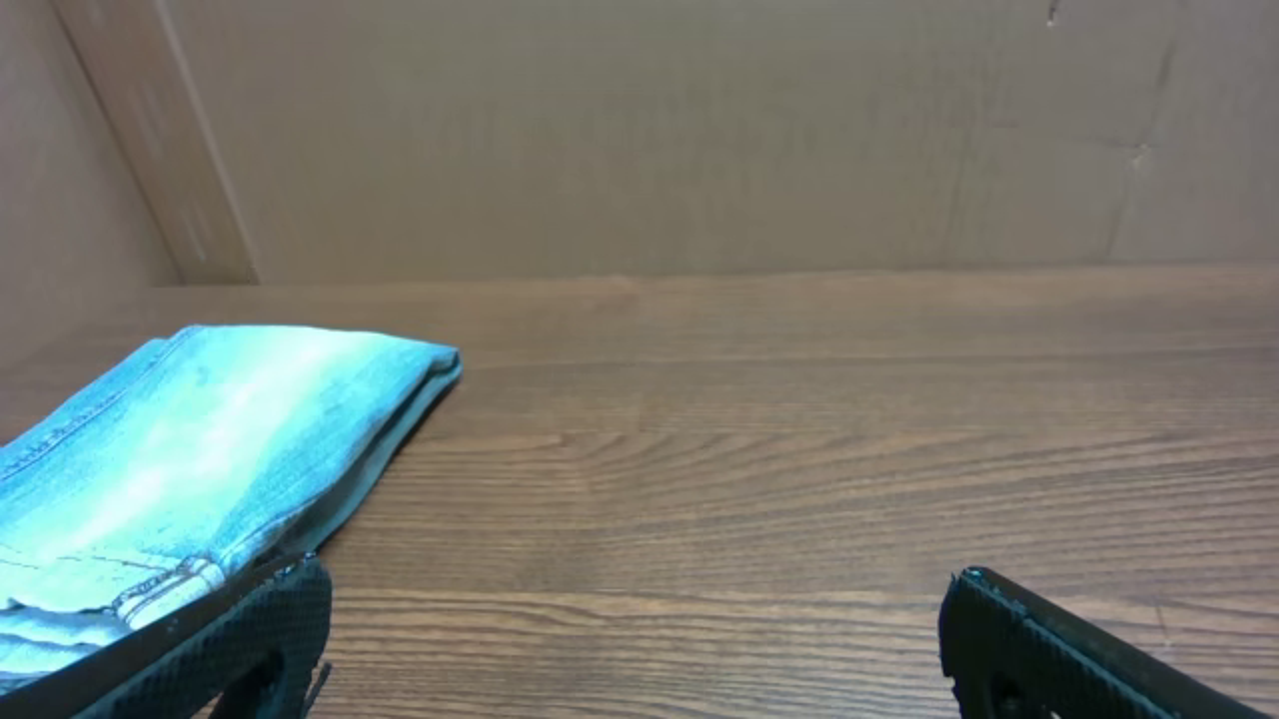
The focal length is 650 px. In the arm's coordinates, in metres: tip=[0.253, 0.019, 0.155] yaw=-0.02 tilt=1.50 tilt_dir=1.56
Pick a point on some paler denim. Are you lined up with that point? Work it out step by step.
Paler denim: at (210, 458)
Where the gripper would land if it went straight down: below the picture
Offset right in the picture ≈ -0.228 m
Offset up in the picture ≈ 0.196 m
Picture right, in the arm's axes = (cos(yaw), sin(yaw)) = (cos(-0.02), sin(-0.02)) = (1.000, -0.020)
Picture up, in the arm's axes = (-sin(yaw), cos(yaw)) = (0.020, 1.000)
Move = offset right × picture right + offset up × picture up = -0.228 × (1.000, -0.020) + 0.196 × (0.020, 1.000) = (-0.224, 0.201) m
New position = tip + move = (0.253, 0.019) + (-0.224, 0.201) = (0.029, 0.220) m
Distance to move = √((-0.224)² + 0.201²) = 0.301 m
Lined up (within 0.02 m)? 0.301 ≥ 0.02, so no
